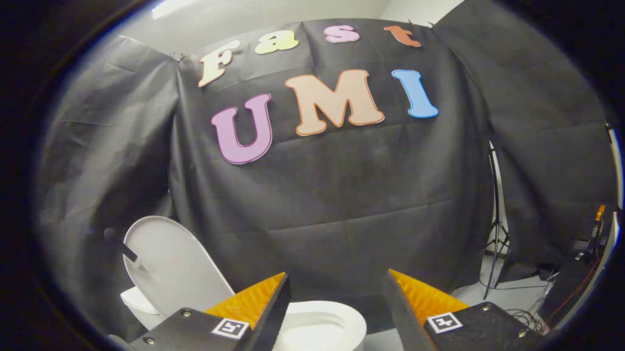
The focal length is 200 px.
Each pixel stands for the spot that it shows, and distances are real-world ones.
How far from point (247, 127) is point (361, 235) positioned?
29.20 inches

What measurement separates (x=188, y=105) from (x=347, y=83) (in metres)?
0.873

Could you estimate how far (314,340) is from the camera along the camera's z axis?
44.0 cm

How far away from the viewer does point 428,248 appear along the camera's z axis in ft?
2.374

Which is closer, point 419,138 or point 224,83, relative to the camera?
point 419,138

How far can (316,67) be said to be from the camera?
837 mm

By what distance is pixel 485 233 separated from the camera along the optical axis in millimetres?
713

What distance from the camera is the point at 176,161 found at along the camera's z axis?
81.3 cm

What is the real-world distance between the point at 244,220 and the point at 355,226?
1.594 ft

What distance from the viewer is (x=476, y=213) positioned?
0.720 metres

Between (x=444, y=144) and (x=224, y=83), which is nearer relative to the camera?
(x=444, y=144)

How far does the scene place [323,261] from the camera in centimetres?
78.0

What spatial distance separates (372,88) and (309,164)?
0.493 metres

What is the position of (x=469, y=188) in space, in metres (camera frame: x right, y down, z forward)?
(0.726, 0.045, 0.721)

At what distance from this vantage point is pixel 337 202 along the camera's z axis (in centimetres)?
79.0

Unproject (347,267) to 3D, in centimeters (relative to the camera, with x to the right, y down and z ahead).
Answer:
(14.6, 45.0, 76.5)

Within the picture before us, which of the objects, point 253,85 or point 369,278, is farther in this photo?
point 253,85

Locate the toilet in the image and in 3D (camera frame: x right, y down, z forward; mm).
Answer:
(319, 337), at (1, 610, 449)
